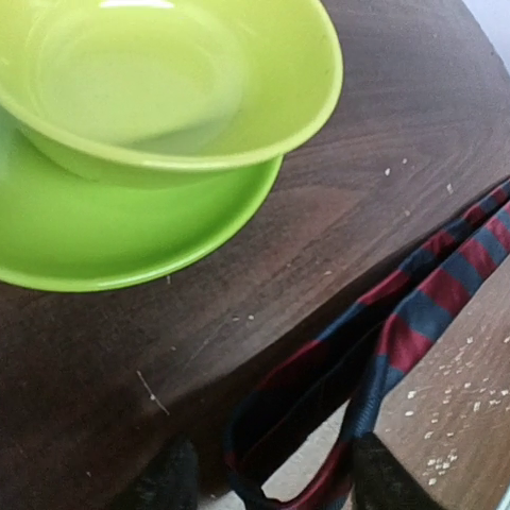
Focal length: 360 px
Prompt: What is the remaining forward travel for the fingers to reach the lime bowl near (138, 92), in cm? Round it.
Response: approx. 6 cm

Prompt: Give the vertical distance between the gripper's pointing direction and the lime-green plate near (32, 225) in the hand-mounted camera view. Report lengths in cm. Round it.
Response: 6 cm up

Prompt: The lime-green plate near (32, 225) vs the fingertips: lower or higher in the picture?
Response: higher

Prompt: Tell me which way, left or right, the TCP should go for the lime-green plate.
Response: left

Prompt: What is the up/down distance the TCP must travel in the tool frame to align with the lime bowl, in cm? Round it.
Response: 10 cm up

